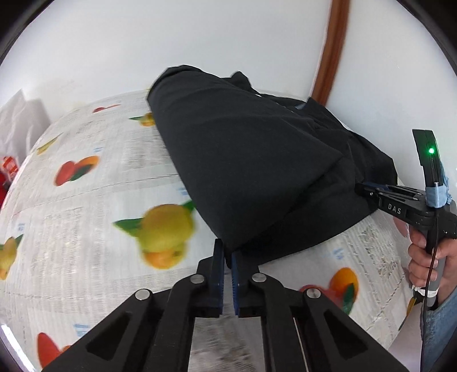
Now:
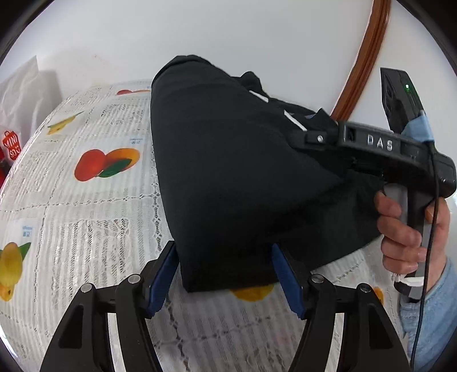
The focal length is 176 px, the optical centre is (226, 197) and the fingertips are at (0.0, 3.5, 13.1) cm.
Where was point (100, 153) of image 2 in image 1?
[72, 163]
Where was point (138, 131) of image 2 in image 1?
[101, 141]
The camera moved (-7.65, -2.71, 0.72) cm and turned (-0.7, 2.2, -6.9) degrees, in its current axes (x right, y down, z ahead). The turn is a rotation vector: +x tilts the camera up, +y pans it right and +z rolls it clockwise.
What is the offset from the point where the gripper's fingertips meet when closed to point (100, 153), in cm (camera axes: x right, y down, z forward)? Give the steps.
Same point in image 1: (72, 163)
Lens distortion: too large to triangulate
Depth by eye ≈ 16.4 cm
Right of the camera ≈ -14.9 cm
Down from the camera ≈ -5.2 cm
Offset = (right, down, depth) - fingertips = (-14.9, -5.2, 16.4) - (0.0, 3.5, 13.1) = (-14.9, -8.7, 3.3) cm
Between the fingers? no
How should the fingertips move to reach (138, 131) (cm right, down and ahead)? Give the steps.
Same point in image 1: (101, 141)
Lens distortion: too large to triangulate
Depth by eye ≈ 20.4 cm
Right of the camera ≈ -11.9 cm
Down from the camera ≈ -9.0 cm
Offset = (right, down, depth) - fingertips = (-11.9, -9.0, 20.4) - (0.0, 3.5, 13.1) = (-11.9, -12.5, 7.3) cm
Between the fingers? no
